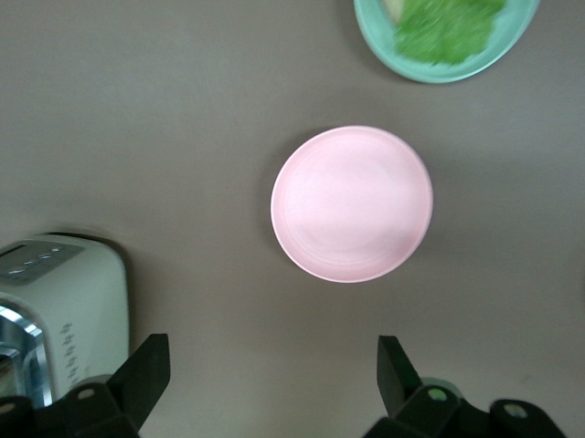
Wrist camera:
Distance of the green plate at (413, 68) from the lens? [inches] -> 16.0 in
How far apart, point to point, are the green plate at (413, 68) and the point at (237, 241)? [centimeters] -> 30.2 cm
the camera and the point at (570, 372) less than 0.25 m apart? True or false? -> false
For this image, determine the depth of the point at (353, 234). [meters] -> 0.468 m
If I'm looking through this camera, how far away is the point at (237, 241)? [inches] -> 18.7 in
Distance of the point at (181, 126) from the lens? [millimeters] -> 431 mm
